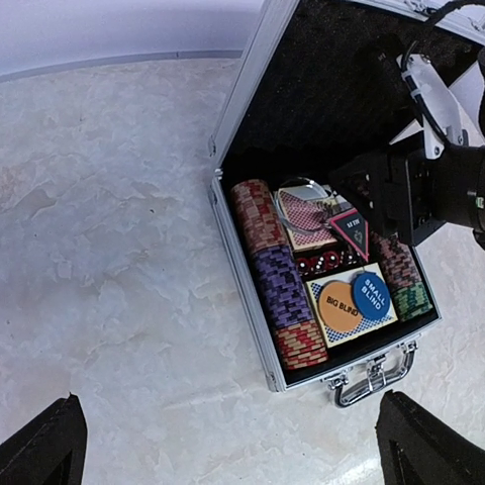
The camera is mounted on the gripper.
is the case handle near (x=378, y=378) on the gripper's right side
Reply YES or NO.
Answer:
YES
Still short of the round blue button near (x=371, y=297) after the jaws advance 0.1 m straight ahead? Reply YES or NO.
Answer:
YES
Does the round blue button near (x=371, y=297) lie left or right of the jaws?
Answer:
Right
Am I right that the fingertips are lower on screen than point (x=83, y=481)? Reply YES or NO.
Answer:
NO
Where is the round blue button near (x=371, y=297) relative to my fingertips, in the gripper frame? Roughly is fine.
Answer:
Right 6 in / down 4 in / forward 8 in
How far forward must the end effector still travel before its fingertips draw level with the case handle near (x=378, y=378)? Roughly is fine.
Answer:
6 in
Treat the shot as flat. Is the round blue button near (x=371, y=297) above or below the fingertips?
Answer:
Above
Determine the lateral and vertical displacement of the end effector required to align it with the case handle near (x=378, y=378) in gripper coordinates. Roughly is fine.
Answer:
Right 6 in / down 7 in
